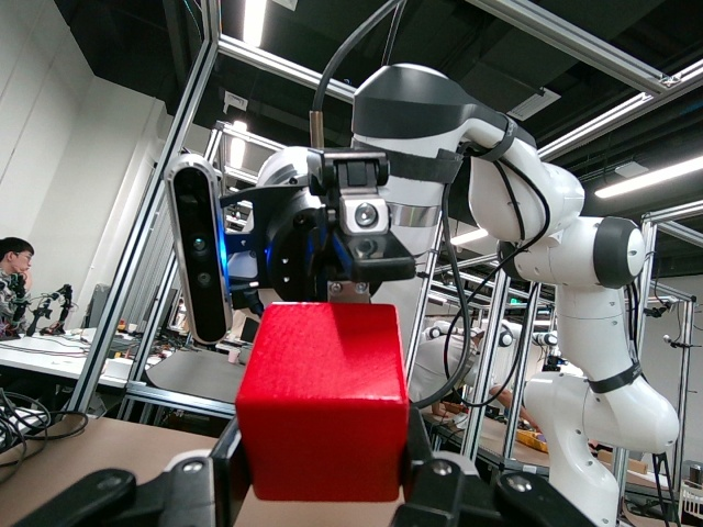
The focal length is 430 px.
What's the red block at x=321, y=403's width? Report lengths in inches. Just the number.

2

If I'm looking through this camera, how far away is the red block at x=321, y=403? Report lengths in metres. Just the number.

0.12

